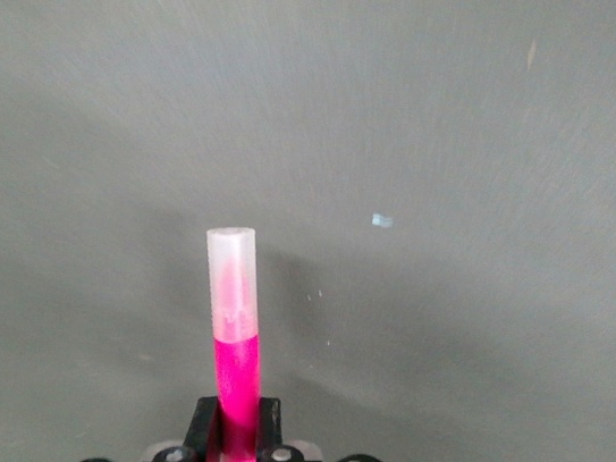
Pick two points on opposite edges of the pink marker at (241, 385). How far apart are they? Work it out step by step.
Actual size ≈ 1.4 cm
Edge pixels: (218, 387), (258, 385)
Size in pixels = √((258 - 218)² + (387 - 385)²) = 40 px
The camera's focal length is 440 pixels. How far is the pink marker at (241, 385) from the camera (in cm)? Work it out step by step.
Distance from the camera = focal length × actual size / size in pixels = 440 × 1.4 / 40 = 15.4 cm
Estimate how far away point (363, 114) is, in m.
0.18
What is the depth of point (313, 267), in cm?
19.5
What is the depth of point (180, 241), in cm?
19.6
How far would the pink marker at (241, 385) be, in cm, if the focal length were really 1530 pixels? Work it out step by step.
Distance from the camera = focal length × actual size / size in pixels = 1530 × 1.4 / 40 = 53.5 cm
